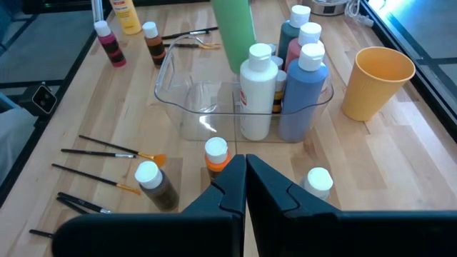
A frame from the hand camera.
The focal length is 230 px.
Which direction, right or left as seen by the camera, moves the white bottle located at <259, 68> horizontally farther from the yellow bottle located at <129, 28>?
right
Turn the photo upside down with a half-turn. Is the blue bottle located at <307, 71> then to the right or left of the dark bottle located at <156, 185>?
left
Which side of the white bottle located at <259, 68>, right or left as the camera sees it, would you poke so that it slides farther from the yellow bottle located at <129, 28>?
left
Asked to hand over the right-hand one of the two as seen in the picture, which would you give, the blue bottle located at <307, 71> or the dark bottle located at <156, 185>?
the blue bottle
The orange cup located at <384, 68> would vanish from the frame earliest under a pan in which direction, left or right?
left
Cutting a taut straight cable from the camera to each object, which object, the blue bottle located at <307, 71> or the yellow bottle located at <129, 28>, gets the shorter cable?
the blue bottle
